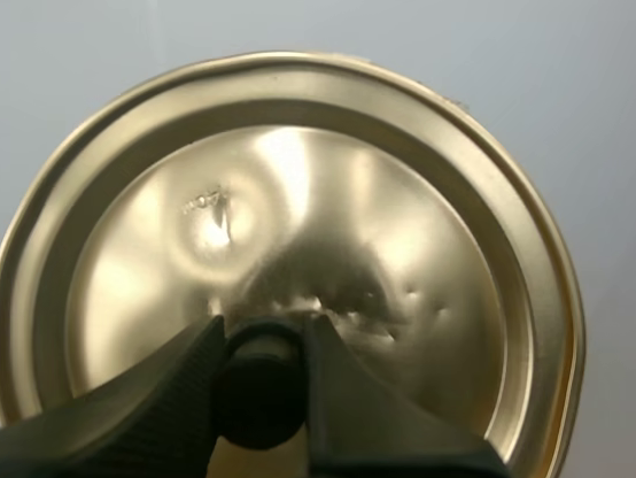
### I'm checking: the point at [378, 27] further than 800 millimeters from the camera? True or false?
False

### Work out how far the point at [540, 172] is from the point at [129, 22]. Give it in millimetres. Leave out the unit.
428

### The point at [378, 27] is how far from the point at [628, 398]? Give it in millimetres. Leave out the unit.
481

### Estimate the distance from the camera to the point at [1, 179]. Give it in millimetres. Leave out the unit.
455

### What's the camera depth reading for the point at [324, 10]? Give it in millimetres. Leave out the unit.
420

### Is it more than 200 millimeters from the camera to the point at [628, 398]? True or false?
True

